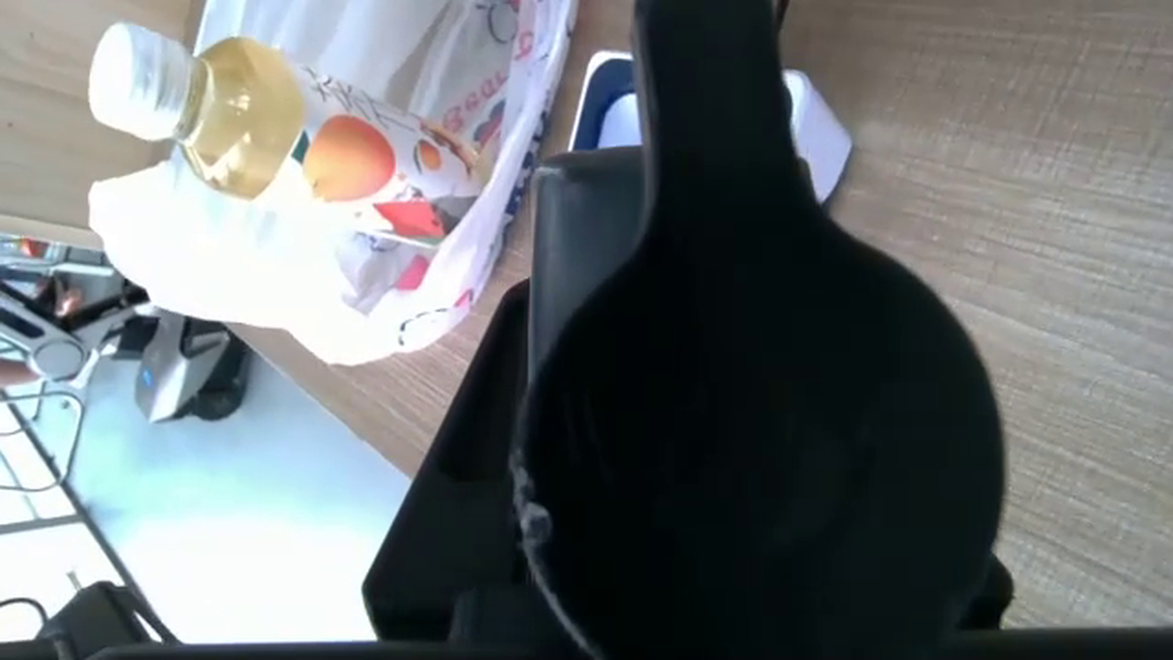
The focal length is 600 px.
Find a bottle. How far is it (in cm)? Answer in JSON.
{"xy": [299, 145], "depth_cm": 26.2}
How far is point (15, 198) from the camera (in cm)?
54.9
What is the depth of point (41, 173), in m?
0.554
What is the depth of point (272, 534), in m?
1.572
